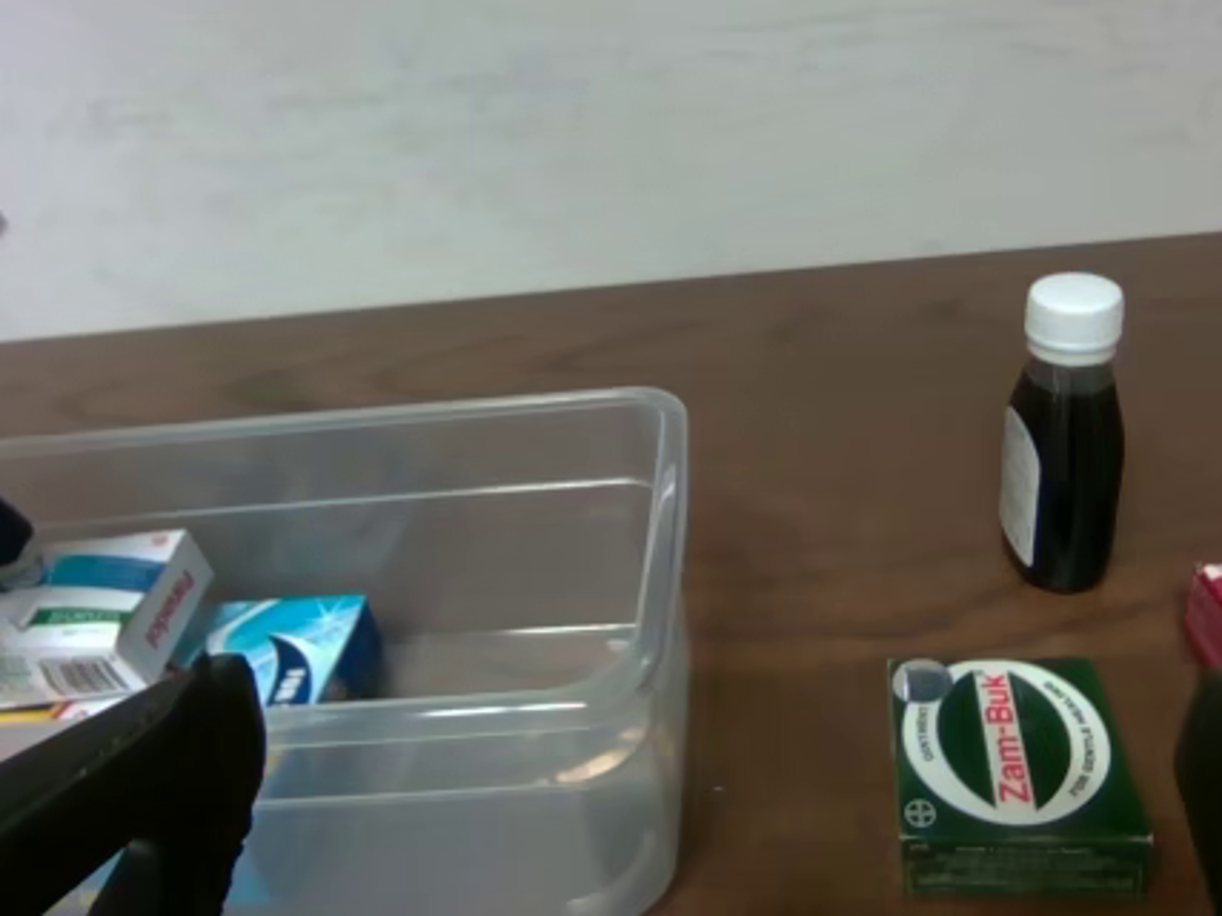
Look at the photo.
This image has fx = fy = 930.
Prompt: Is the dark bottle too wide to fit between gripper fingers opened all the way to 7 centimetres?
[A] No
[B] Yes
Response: A

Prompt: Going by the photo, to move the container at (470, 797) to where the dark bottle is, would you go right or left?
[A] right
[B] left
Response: A

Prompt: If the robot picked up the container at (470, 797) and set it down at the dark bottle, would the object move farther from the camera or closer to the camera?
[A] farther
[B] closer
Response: A

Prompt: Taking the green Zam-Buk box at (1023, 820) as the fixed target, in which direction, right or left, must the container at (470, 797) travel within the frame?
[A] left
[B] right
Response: B

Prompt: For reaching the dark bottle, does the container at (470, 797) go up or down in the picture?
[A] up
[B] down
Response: A

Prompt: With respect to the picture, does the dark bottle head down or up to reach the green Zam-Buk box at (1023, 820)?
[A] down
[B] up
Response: A

